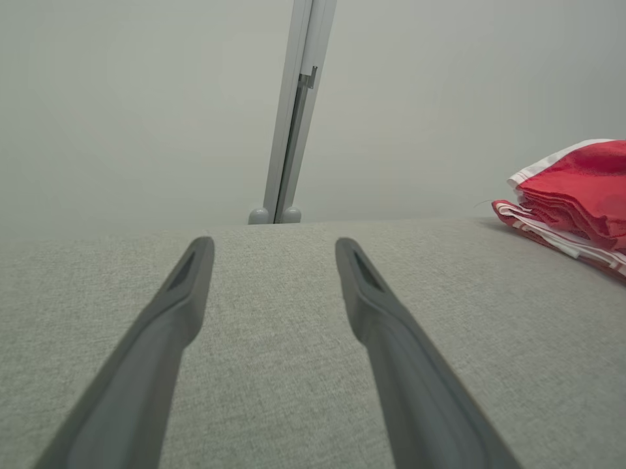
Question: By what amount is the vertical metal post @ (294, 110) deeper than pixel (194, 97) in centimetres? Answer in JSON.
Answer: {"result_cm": 10.1}

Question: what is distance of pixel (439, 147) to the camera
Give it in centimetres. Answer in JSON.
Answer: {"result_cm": 72.1}

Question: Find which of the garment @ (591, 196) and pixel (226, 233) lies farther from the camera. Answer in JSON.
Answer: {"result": "garment @ (591, 196)"}

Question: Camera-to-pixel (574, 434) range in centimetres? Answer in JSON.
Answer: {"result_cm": 16.8}

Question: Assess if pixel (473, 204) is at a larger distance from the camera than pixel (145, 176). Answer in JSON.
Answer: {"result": true}

